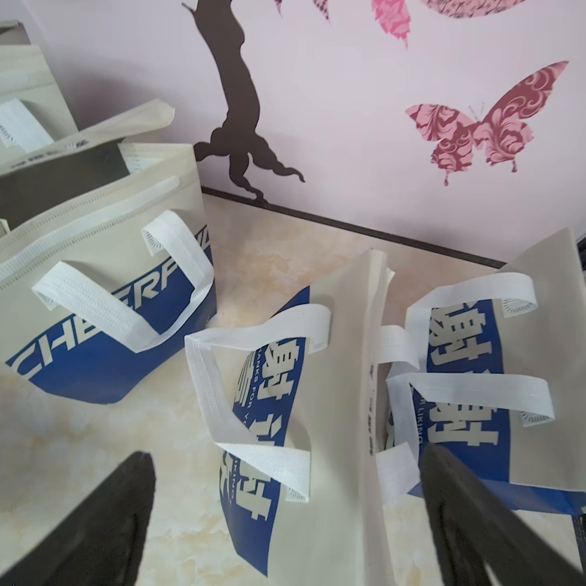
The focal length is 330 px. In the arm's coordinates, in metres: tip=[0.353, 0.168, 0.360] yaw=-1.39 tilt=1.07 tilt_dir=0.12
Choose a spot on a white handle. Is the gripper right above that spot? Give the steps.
White handle: pixel (284, 462)
Spot straight below the gripper: (263, 502)
Gap right in the picture ~ 0.009 m
Gap up in the picture ~ 0.018 m
Picture right, in the arm's axes = (cos(yaw), sin(yaw)) = (cos(-1.39), sin(-1.39)) = (0.180, -0.984)
Picture up, in the arm's axes = (-sin(yaw), cos(yaw)) = (0.984, 0.180)
Move = gap right * picture right + gap up * picture up = 0.009 * (0.180, -0.984) + 0.018 * (0.984, 0.180) = (0.019, -0.006) m
Target = tip + move = (0.353, 0.168) + (0.019, -0.006) = (0.372, 0.162) m
Length of the move = sqrt(0.019**2 + (-0.006)**2) = 0.01992 m
Lined up (within 0.02 m)? 0.01992 < 0.02, so yes
